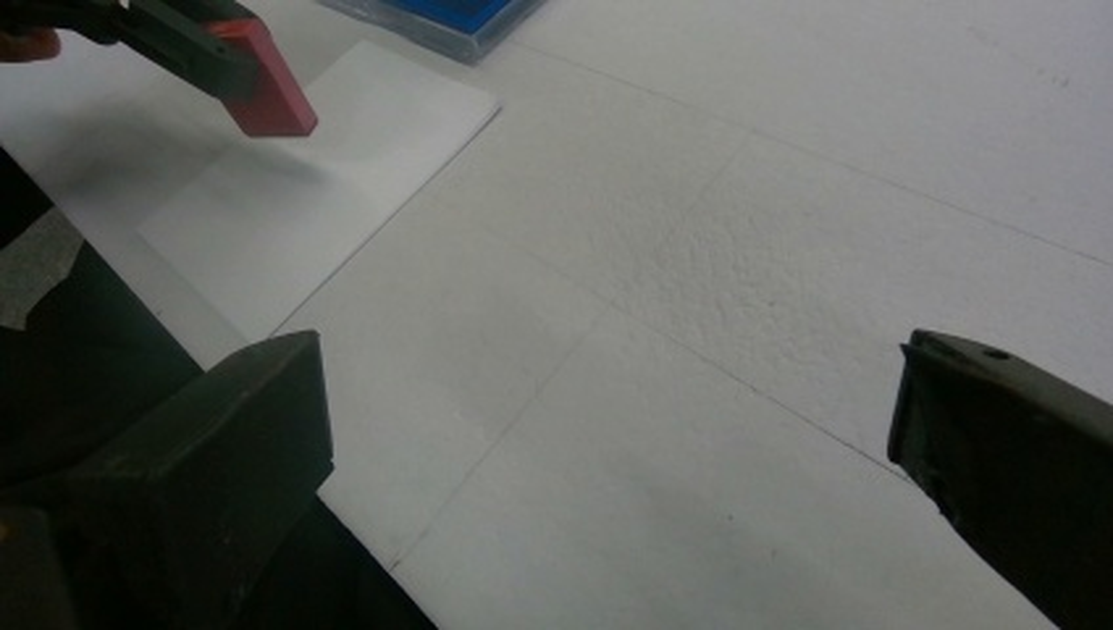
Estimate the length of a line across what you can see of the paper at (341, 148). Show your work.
Actual size ≈ 14.2 cm
Edge pixels: (197, 287), (423, 71)
Size in pixels = √((423 - 197)² + (287 - 71)²) = 313 px
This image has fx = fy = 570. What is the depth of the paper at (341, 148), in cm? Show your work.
Distance from the camera = focal length × actual size / size in pixels = 570 × 14.2 / 313 = 25.9 cm
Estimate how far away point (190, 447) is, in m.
0.060
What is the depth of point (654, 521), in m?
0.159
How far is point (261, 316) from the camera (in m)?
0.222
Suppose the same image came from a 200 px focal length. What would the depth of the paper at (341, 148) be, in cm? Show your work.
Distance from the camera = focal length × actual size / size in pixels = 200 × 14.2 / 313 = 9.1 cm
